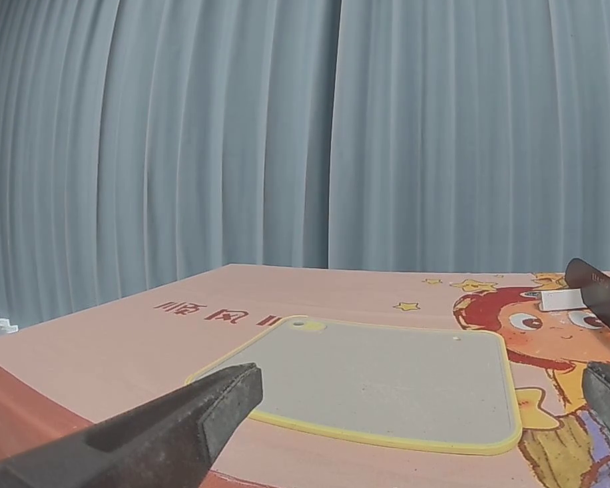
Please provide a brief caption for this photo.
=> Yellow-rimmed board before blue-grey curtains
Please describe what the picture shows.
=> A pale board with a yellow rim lies on a pink surface decorated with a cartoon character and Chinese characters, with dark gripper fingers at the edges and blue-grey curtains behind.
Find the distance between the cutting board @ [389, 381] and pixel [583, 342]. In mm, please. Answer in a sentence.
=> The 3D distance between the cutting board @ [389, 381] and pixel [583, 342] comes to 205mm.
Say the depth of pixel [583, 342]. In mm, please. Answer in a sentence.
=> The range from the camera to pixel [583, 342] is 268mm.
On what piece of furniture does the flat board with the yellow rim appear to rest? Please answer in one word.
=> Table
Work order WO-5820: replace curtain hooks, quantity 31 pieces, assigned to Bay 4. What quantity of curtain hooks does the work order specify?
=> 31 pieces
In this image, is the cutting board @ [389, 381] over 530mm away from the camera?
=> no
